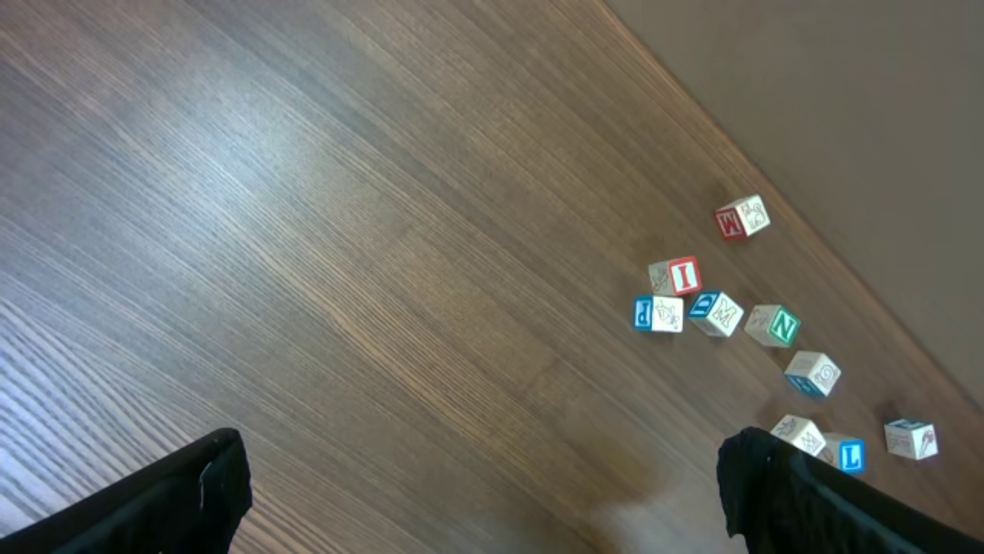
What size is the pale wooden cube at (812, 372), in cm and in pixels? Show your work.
Real span: about 4.2 cm
Opposite edges: (802, 391), (823, 354)
Span in pixels = sqrt((823 - 802)^2 + (391 - 354)^2) = 43 px
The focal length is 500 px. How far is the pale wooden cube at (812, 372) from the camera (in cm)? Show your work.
Depth = focal length * real span / span in pixels = 500 * 4.2 / 43 = 48.8 cm
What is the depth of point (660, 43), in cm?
47.0
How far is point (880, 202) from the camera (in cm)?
45.0
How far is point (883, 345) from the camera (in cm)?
53.5
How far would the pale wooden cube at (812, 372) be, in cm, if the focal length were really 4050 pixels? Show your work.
Depth = focal length * real span / span in pixels = 4050 * 4.2 / 43 = 395.6 cm
